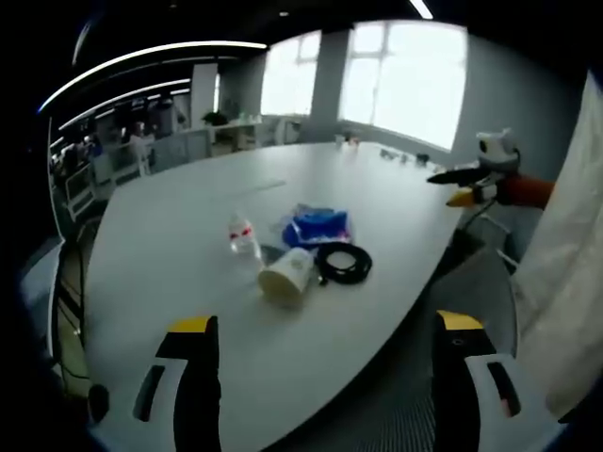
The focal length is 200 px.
Compute the depth of the cup at column 286, row 276 in camera coordinates. Give it in m.
Answer:
~0.271 meters.
From where this photo was taken, how far away is the table at column 188, row 217 (m)?
Answer:
~0.476 meters.
Estimate the camera's range to point column 382, row 287. Give it in m.
Answer:
~0.354 meters.
How much depth separates point column 428, row 185 from point column 338, row 99 (m)?
Answer:
~1.624 meters.
Tell me how far into the scene point column 346, row 107 sits, measured from the camera. Give it in m.
Answer:
~2.569 meters.
Let me know the depth of point column 340, row 251. Give it in m.
Answer:
~0.429 meters.
Does point column 427, row 92 fall at a range of less than 1.1 meters from the camera?
Answer:
No.
How far is it from the table at column 188, row 217 over to the cup at column 286, row 276 (m)?
Answer:
~0.397 meters.
